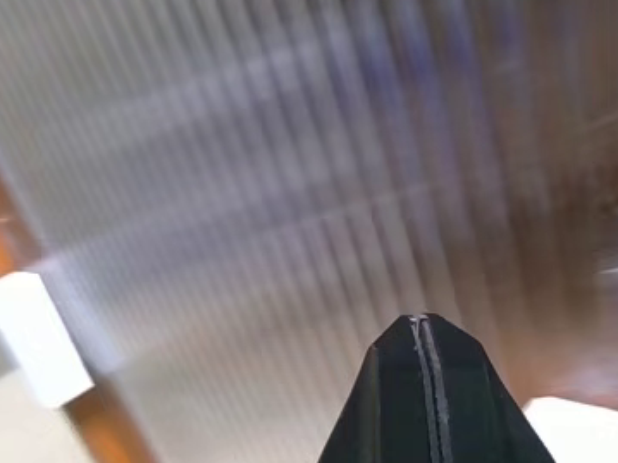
Question: Tell me the distance from the viewpoint to the spot at (426, 234).
Answer: approx. 14.7 cm

Question: Tell me the distance from the viewpoint to the spot at (329, 104).
Answer: approx. 15.2 cm

Question: Tell me the distance from the viewpoint to the spot at (159, 30).
Answer: approx. 17.8 cm

